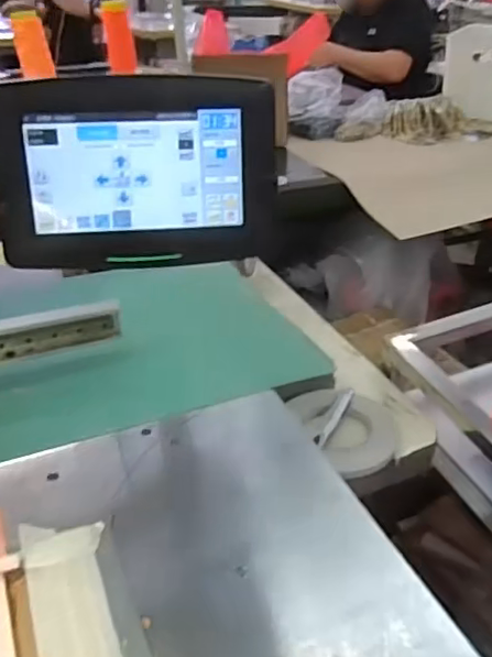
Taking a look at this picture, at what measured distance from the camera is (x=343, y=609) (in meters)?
0.433

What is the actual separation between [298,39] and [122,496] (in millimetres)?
1234

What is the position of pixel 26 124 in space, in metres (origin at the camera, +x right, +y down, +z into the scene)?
(-0.152, -0.143, 0.453)

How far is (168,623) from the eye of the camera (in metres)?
0.424

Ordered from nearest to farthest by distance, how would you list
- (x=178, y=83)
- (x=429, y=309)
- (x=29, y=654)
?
(x=29, y=654) → (x=178, y=83) → (x=429, y=309)

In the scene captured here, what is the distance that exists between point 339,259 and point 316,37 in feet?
1.722

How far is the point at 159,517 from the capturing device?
495 millimetres

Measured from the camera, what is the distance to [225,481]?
517mm

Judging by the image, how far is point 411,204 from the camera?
1.519m

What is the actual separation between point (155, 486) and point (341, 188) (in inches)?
36.64

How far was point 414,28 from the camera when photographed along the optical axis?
2000 mm

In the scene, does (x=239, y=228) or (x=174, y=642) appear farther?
(x=239, y=228)

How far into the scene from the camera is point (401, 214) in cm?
151.8

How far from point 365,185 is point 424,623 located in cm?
123.3

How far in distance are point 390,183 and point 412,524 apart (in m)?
0.849

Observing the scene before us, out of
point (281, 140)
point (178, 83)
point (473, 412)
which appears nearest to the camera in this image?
point (178, 83)

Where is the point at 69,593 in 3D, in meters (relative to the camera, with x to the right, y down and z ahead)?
(-0.116, 0.174, 0.443)

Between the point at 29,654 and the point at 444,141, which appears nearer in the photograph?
the point at 29,654

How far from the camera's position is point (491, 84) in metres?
1.647

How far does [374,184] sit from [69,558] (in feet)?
4.088

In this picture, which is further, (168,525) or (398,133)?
(398,133)

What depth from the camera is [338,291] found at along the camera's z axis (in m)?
1.305

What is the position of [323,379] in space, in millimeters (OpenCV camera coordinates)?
(96, 61, 803)
